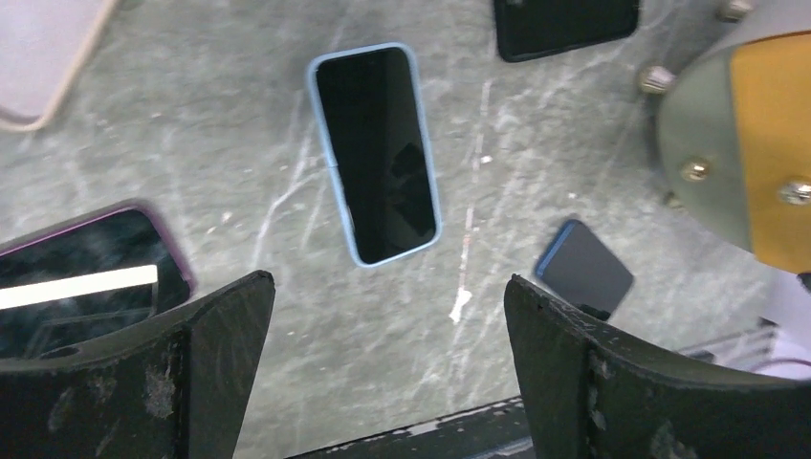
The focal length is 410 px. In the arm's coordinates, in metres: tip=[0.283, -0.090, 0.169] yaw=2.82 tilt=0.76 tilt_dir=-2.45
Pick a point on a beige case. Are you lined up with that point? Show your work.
Beige case: pixel (52, 29)
Going straight down, the gripper lands at: (293, 203)
Offset right in the image ~ -0.115 m
Offset up in the image ~ 0.100 m
Image right, in the arm's axes = (cos(yaw), sin(yaw)) = (cos(2.82), sin(2.82)) = (-0.949, 0.316)
Image up, in the arm's axes = (-sin(yaw), cos(yaw)) = (-0.316, -0.949)
Move = offset right * image right + offset up * image up = -0.115 * (-0.949, 0.316) + 0.100 * (-0.316, -0.949) = (0.078, -0.131) m
New position = tip + move = (0.283, -0.090) + (0.078, -0.131) = (0.361, -0.221) m
Distance to move = sqrt(0.078**2 + (-0.131)**2) = 0.152 m
Lined up (within 0.02 m)? 0.152 >= 0.02, so no
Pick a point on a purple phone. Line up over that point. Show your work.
Purple phone: pixel (114, 239)
Going straight down, the gripper lands at: (293, 203)
Offset right in the image ~ -0.106 m
Offset up in the image ~ -0.012 m
Image right, in the arm's axes = (cos(yaw), sin(yaw)) = (cos(2.82), sin(2.82)) = (-0.949, 0.316)
Image up, in the arm's axes = (-sin(yaw), cos(yaw)) = (-0.316, -0.949)
Move = offset right * image right + offset up * image up = -0.106 * (-0.949, 0.316) + (-0.012) * (-0.316, -0.949) = (0.104, -0.022) m
New position = tip + move = (0.283, -0.090) + (0.104, -0.022) = (0.387, -0.112) m
Distance to move = sqrt(0.104**2 + (-0.022)**2) = 0.106 m
Lined up already (within 0.02 m)? 0.106 >= 0.02, so no
